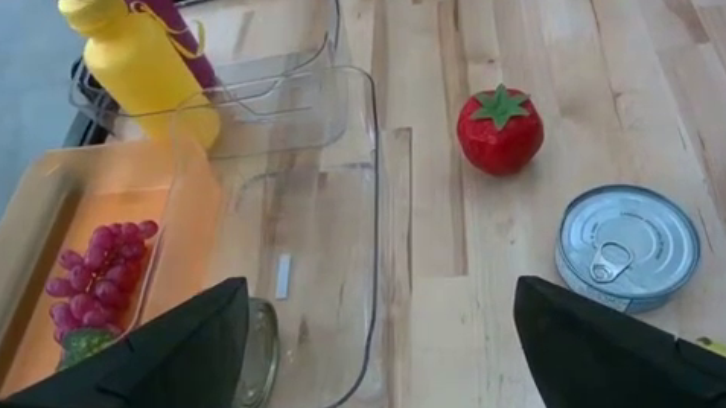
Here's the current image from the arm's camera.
> Would you need to slide right to line up with the tuna can seen at (629, 235)?
Yes
> Straight-line distance, gripper fingertips to the fruit seen at (499, 125)?
About 292 millimeters
> Estimate how far from the lens the tuna can seen at (629, 235) is.
About 330 millimeters
